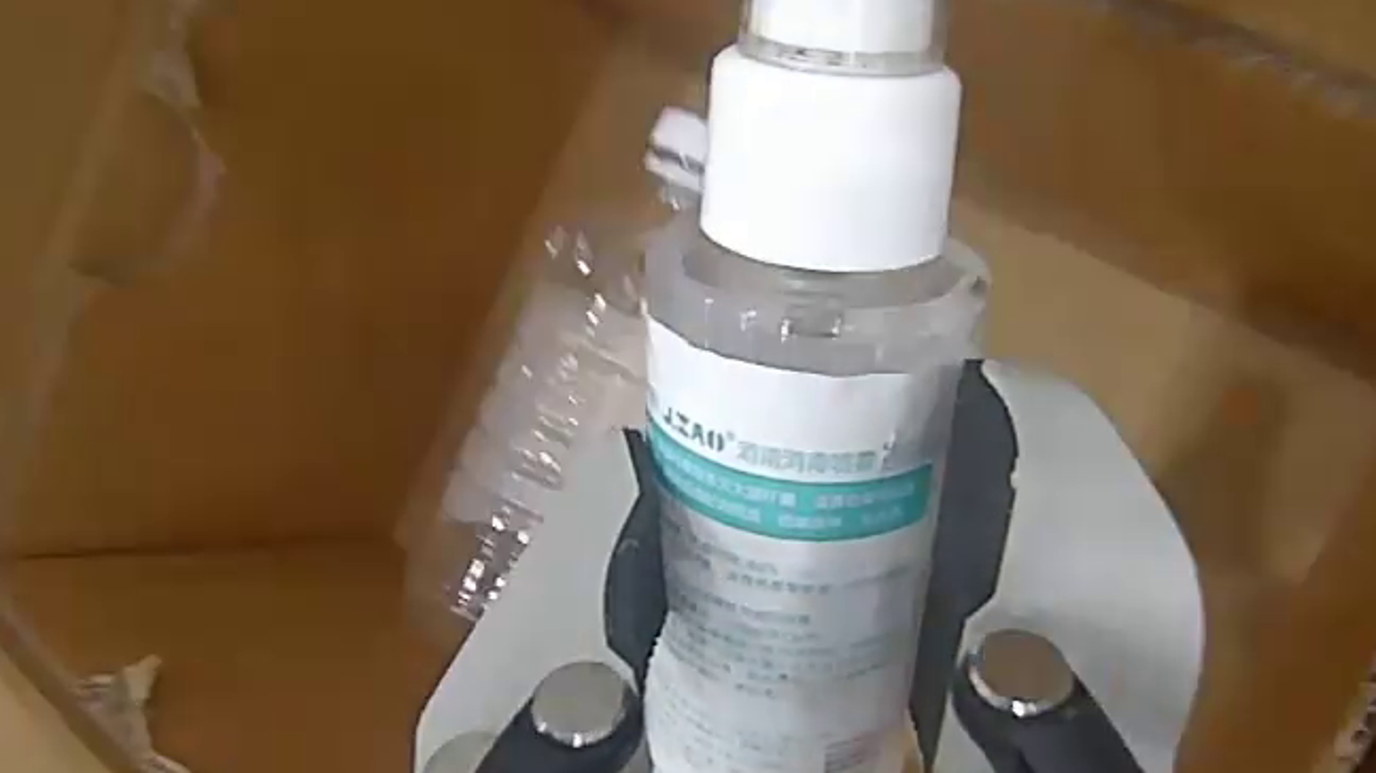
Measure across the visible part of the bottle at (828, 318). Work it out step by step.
Physical size ≈ 3.3 cm
Edge pixels: (648, 318), (979, 318)
Size in the image = 979 - 648 = 331 px
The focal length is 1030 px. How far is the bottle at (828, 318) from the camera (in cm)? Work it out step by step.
Depth = focal length × physical size / size in the image = 1030 × 3.3 / 331 = 10.3 cm
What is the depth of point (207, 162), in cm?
26.9
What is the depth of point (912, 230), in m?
0.096
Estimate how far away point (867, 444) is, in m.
0.102
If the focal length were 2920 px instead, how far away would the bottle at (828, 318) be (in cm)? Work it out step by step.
Depth = focal length × physical size / size in the image = 2920 × 3.3 / 331 = 29.1 cm
